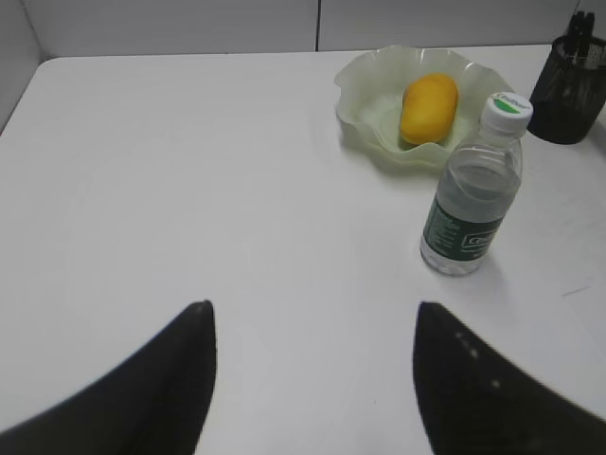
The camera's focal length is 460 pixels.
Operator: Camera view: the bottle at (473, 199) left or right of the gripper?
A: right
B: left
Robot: A
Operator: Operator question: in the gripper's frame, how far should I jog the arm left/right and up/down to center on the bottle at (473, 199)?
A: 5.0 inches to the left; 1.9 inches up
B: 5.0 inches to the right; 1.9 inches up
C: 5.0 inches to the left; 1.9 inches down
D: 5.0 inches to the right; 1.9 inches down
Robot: D
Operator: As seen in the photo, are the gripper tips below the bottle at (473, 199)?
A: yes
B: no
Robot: A
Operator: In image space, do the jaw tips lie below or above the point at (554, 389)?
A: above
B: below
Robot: A
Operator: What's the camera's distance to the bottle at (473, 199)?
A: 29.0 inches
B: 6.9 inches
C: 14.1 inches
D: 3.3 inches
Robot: C
